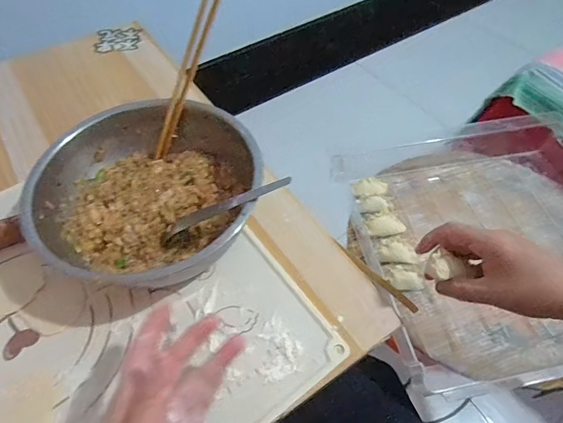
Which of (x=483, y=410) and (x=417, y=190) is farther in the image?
(x=483, y=410)

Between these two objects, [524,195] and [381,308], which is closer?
[381,308]

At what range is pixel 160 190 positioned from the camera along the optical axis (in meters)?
0.43

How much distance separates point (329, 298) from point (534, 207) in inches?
14.49

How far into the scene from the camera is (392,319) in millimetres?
384

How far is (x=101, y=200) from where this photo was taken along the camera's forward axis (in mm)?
441

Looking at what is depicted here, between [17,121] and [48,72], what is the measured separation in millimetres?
112

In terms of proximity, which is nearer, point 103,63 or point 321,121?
point 103,63

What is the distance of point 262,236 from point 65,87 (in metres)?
0.41

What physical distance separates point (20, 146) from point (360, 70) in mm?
1259

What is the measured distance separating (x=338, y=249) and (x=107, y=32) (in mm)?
576

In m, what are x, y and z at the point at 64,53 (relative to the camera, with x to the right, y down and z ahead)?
(-0.364, -0.265, 0.652)

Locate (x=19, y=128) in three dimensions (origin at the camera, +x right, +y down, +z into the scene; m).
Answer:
(-0.369, -0.117, 0.549)

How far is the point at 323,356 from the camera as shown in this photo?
14.21 inches

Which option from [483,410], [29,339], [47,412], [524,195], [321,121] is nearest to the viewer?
[47,412]

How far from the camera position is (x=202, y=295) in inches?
15.64

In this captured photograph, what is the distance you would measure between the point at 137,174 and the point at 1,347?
0.21 m

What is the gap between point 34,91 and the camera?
59.4cm

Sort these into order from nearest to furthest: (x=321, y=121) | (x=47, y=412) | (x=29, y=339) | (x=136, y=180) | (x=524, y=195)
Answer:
(x=47, y=412) → (x=29, y=339) → (x=136, y=180) → (x=524, y=195) → (x=321, y=121)

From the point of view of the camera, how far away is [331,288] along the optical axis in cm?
40.5

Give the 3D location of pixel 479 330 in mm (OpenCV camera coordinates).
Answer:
(236, 142, 465)

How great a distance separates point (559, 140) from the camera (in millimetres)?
621

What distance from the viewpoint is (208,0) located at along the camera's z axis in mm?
420
